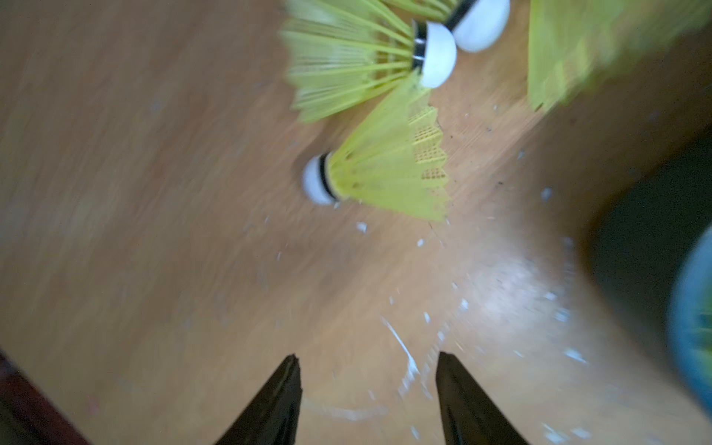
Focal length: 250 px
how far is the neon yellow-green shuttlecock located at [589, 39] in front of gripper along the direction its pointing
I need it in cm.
9 cm
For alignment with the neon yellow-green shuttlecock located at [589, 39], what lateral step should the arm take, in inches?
right by 4 in
